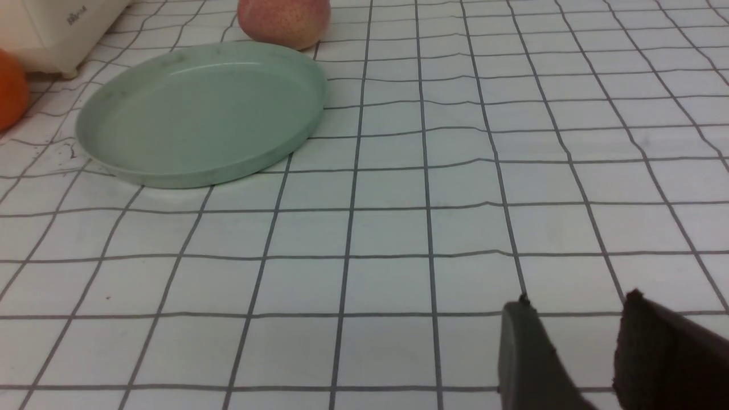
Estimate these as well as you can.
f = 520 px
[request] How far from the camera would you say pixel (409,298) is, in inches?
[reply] About 10.6 in
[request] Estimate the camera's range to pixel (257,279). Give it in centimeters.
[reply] About 28.6 cm
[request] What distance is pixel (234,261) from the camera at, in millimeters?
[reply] About 297 mm
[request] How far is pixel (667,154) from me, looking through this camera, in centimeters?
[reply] About 33.6 cm
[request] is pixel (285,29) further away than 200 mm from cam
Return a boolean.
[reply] True
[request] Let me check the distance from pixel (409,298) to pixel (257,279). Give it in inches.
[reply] About 3.4 in
